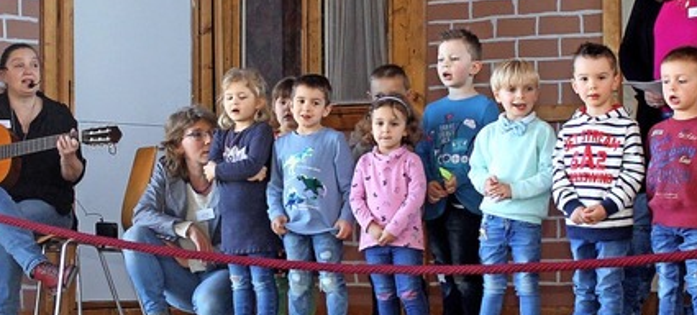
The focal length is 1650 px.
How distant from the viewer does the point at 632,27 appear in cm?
591

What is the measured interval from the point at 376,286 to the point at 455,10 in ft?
8.61

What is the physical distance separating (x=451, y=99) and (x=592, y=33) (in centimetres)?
199

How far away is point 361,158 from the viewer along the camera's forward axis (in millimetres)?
6013

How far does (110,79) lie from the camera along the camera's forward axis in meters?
8.41

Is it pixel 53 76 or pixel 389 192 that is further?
pixel 53 76

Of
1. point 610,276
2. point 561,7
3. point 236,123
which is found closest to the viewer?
point 610,276

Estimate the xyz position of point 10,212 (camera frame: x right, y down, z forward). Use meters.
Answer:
(-1.46, 0.24, 7.19)

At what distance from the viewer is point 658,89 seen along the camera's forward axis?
218 inches

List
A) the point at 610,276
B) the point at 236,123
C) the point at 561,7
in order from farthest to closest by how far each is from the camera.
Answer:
1. the point at 561,7
2. the point at 236,123
3. the point at 610,276

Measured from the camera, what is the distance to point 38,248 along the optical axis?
23.5ft

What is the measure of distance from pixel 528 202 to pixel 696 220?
669 mm

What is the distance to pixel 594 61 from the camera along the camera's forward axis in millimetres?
5429

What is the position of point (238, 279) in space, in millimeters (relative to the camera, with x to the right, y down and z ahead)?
(-416, 463, 6277)

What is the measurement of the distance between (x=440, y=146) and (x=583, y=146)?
84 centimetres

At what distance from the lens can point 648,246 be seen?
18.4 ft

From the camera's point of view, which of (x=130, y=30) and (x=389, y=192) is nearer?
(x=389, y=192)

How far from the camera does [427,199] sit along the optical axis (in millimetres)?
6074

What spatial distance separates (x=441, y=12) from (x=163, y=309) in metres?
2.45

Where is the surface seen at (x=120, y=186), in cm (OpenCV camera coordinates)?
(-116, 15, 847)

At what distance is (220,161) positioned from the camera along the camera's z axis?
6.30 metres

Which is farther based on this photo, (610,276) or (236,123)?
(236,123)

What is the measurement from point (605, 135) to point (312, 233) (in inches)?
48.4
